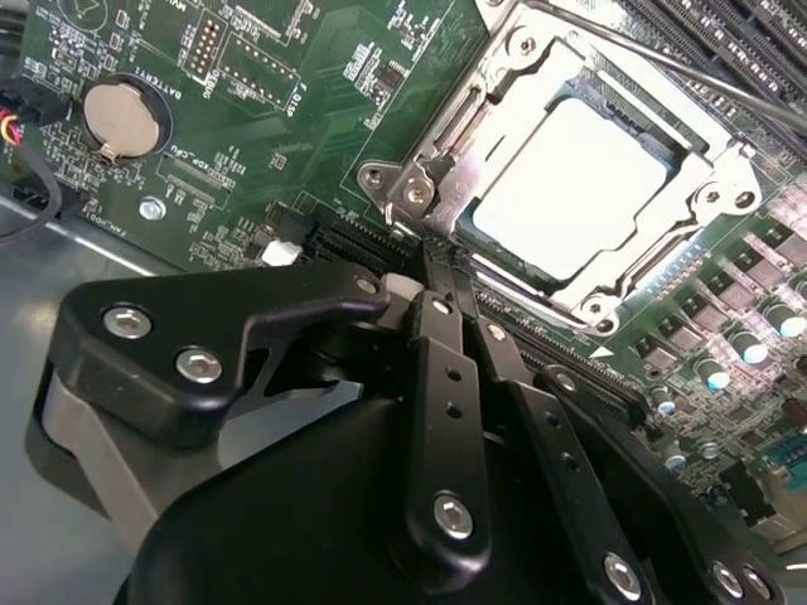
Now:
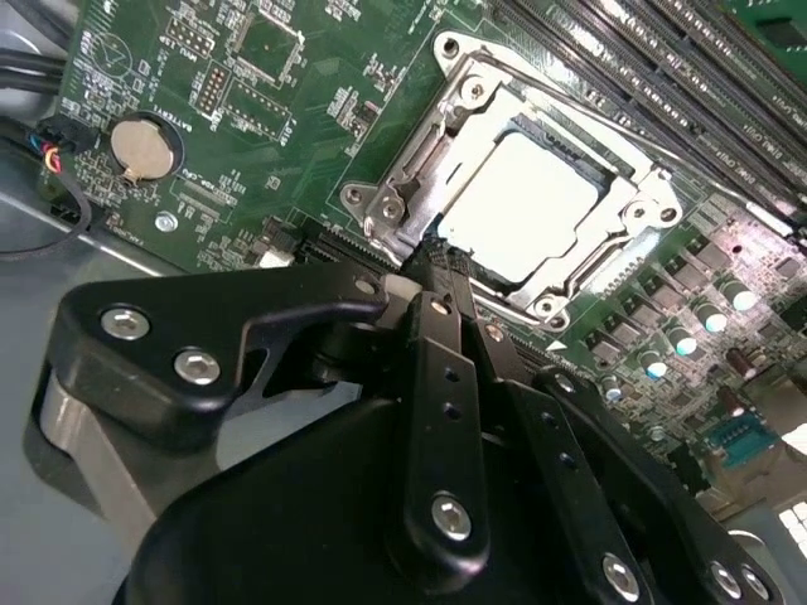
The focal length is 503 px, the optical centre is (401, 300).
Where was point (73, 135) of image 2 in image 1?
[38, 102]
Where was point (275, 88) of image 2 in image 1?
[281, 45]
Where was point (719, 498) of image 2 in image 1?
[784, 526]
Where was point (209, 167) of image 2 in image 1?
[203, 142]
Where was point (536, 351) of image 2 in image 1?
[578, 357]
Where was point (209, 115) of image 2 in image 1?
[202, 78]
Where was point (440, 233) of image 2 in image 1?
[475, 222]
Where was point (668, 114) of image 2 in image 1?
[756, 75]
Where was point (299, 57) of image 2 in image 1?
[310, 5]
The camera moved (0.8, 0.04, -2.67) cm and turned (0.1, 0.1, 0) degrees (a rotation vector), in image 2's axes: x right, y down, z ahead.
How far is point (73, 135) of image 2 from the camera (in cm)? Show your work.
Match in image 1: (38, 102)
Lens distortion: small
Corrected for the turn = (38, 102) rotated by (-0.1, -0.1, 0) degrees = (37, 103)
Disparity in x = 37 - 73 = -36 px
Pixels from centre = 37 - 401 = -364 px
Depth = (focal length × move right - pixels from centre × move ahead) / disparity = (503 × 0.8 - (-364) × (-2.67)) / (-36) = (402.4 - 971.88) / (-36) = -569.48 / (-36) = 15.8 cm
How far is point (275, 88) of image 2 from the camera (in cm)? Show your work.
Match in image 1: (281, 45)
Lens distortion: small
Corrected for the turn = (281, 45) rotated by (-0.1, -0.1, 0) degrees = (280, 46)
Disparity in y = 46 - 88 = -42 px
Pixels from centre = 46 - 300 = -254 px
Depth = (focal length × move down - pixels from centre × move ahead) / disparity = (503 × 0.04 - (-254) × (-2.67)) / (-42) = (20.12 - 678.18) / (-42) = -658.06 / (-42) = 15.7 cm
